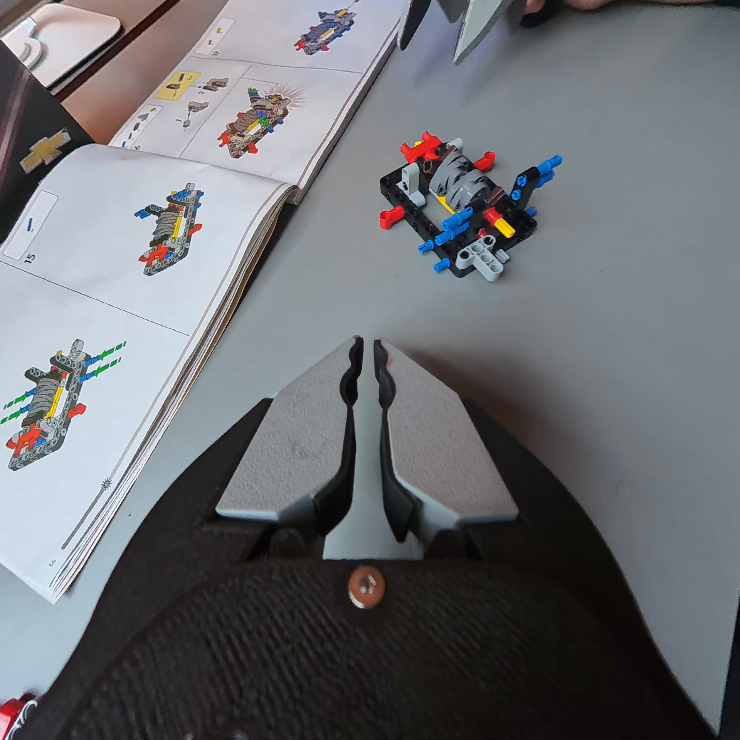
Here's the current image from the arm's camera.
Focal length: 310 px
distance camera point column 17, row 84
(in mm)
Roughly 212 millimeters.

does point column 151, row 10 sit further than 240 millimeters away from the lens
yes

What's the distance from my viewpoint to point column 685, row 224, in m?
Somewhere near 0.178 meters.

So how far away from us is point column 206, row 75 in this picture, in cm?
Maybe 28.0 centimeters.

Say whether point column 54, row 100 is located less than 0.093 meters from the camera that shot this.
no

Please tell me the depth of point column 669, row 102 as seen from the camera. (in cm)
The depth is 21.1 centimeters.

